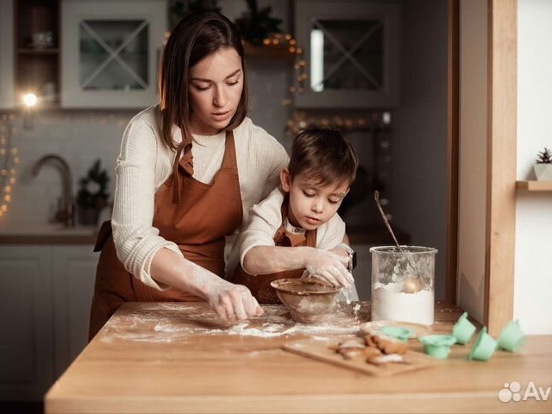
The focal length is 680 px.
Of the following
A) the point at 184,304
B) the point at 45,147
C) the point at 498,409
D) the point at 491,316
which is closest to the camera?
the point at 498,409

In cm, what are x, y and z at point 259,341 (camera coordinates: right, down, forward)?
(-3, 28, 139)

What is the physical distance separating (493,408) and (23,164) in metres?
3.54

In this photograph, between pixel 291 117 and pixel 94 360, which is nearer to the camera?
pixel 94 360

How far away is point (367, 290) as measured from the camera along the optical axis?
350 centimetres

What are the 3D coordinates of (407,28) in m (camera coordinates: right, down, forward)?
(0.71, -0.96, 3.65)

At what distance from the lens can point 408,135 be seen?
3637mm

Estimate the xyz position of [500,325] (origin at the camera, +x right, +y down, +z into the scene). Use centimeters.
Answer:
(49, 26, 146)

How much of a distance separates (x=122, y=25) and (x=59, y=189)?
1052mm

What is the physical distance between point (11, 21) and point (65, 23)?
0.98 ft

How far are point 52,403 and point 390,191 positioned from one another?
10.5 feet

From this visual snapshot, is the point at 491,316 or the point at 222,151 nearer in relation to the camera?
the point at 491,316

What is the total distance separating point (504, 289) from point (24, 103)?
310 centimetres

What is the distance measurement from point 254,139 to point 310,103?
1.86 meters

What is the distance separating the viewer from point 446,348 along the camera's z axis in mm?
1284

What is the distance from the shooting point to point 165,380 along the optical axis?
45.4 inches

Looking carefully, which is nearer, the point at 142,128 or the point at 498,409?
the point at 498,409

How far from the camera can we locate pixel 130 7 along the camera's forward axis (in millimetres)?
3709

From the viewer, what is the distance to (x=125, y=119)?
407cm

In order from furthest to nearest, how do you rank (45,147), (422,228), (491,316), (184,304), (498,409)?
(45,147), (422,228), (184,304), (491,316), (498,409)

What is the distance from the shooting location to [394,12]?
376 cm

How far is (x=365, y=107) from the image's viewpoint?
3783 millimetres

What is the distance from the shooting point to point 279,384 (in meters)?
1.14
